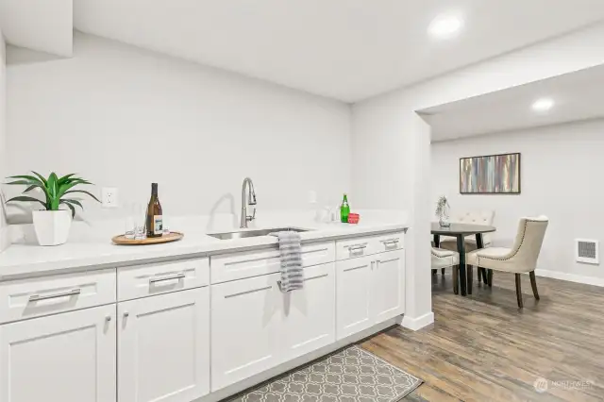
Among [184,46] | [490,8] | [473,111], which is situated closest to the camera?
[490,8]

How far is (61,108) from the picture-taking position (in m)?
1.80

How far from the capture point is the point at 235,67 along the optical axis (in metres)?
2.37

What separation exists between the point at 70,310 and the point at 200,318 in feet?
1.83

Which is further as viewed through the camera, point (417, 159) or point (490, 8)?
point (417, 159)

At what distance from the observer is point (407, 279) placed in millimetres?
2797

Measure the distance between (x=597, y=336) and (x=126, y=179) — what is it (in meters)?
3.71

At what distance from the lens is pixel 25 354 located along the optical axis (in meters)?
1.23

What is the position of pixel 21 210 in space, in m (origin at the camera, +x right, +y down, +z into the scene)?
(-1.48, 0.05, 1.70)

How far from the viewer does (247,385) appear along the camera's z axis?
75.1 inches

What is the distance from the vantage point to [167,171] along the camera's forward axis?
2.14 m

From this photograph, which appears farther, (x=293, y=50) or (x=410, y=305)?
(x=410, y=305)

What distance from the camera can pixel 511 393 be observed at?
1.85 m

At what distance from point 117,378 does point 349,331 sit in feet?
4.91

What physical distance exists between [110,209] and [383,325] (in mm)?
2223

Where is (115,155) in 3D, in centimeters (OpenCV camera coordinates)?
(-113, -28, 196)

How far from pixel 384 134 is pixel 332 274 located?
1416 mm

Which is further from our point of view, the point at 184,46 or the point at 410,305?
the point at 410,305

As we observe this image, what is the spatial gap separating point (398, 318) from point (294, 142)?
1.80 meters

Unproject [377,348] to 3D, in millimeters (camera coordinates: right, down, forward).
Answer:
(559, 1101, 2398)

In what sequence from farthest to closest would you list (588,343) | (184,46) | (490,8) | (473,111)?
(473,111), (588,343), (184,46), (490,8)

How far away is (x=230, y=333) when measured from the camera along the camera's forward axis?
1.75 m

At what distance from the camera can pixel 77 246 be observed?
5.16 feet
